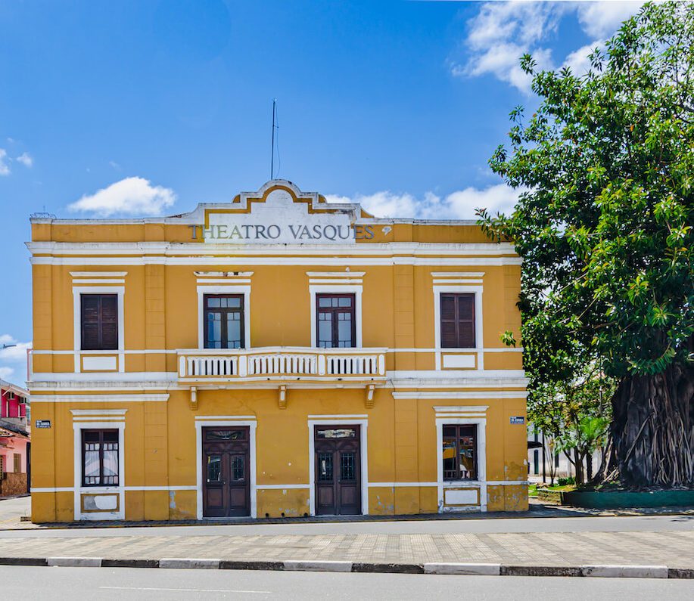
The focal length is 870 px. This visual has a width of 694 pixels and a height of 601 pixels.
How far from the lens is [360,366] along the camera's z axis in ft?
74.8

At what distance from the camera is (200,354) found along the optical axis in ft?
74.3

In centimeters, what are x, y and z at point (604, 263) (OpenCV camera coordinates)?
(623, -90, 2097)

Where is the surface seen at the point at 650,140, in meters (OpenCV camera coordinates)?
(7.43, -3.93, 21.19)

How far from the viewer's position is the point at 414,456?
23.3 m

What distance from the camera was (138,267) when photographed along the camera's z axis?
76.4 feet

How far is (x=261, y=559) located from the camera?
1371cm

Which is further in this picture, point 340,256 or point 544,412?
point 544,412

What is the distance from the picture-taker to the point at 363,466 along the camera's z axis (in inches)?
917

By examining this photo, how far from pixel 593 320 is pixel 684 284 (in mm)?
3131

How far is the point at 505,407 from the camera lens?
23719 millimetres

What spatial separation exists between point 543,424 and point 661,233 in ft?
48.7

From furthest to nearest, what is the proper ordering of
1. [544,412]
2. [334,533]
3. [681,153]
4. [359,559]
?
1. [544,412]
2. [681,153]
3. [334,533]
4. [359,559]

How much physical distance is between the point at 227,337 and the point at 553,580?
13372 millimetres

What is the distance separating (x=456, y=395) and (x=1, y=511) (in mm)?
15600

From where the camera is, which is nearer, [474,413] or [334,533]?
[334,533]

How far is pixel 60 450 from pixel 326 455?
703 cm

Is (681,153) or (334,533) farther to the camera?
(681,153)

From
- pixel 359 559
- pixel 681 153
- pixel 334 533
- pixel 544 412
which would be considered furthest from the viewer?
pixel 544 412

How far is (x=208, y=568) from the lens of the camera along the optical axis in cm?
1359

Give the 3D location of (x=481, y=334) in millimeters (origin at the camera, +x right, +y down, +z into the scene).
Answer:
(3703, 936, 23797)

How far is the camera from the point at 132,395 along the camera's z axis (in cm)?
2306

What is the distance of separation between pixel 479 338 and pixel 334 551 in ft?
34.5
